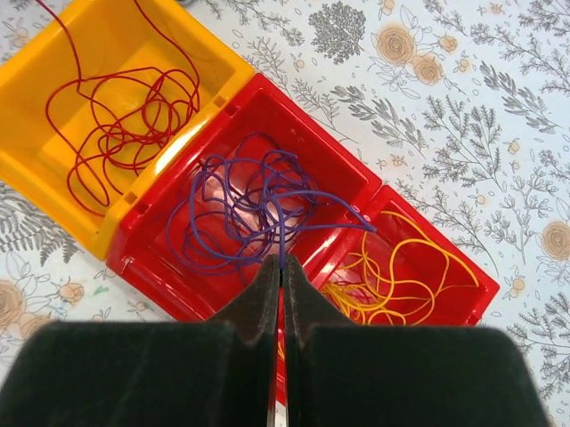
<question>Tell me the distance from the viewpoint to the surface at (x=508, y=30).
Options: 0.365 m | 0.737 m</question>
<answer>0.365 m</answer>
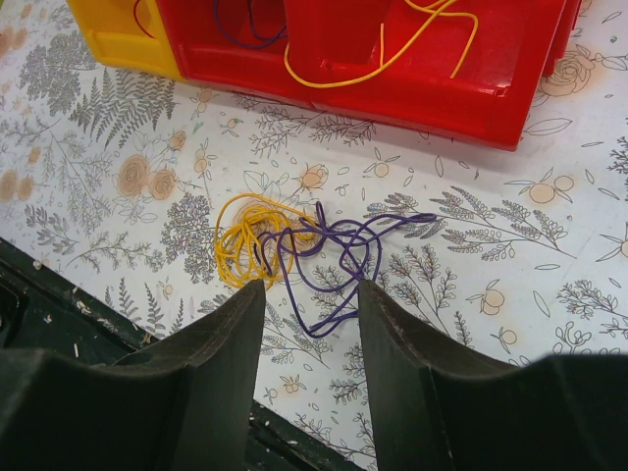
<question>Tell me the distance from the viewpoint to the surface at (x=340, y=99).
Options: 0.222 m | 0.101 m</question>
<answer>0.222 m</answer>
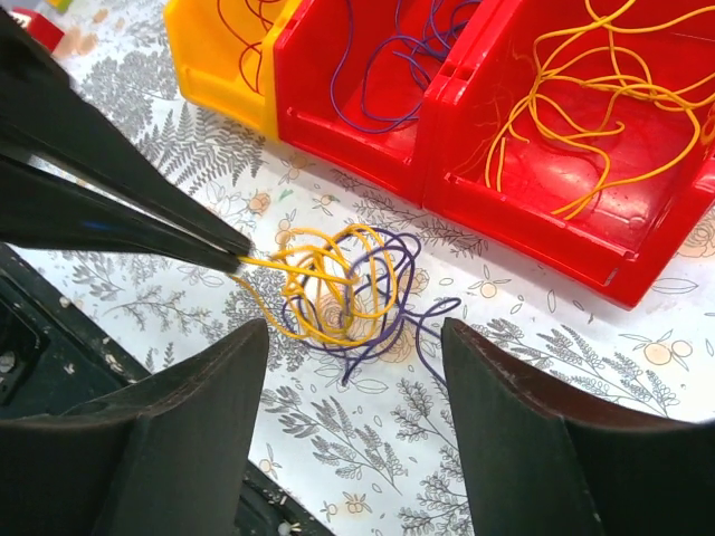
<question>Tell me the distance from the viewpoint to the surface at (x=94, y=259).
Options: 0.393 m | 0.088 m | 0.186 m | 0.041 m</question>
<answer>0.393 m</answer>
